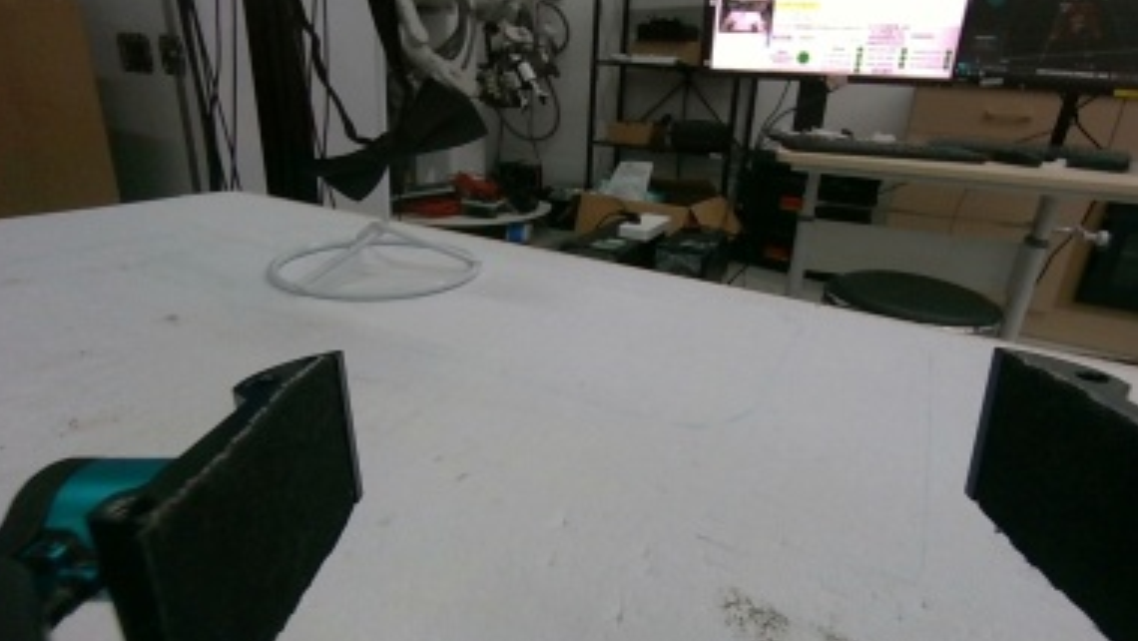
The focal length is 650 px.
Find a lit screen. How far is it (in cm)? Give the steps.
Pixel: (840, 28)
Edge pixels: (714, 35), (959, 35)
Span in pixels = 959 - 714 = 245 px
Real span: about 57.6 cm
Depth = focal length * real span / span in pixels = 650 * 57.6 / 245 = 152.8 cm
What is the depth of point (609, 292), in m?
0.432
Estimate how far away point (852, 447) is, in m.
0.262
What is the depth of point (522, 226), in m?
3.084
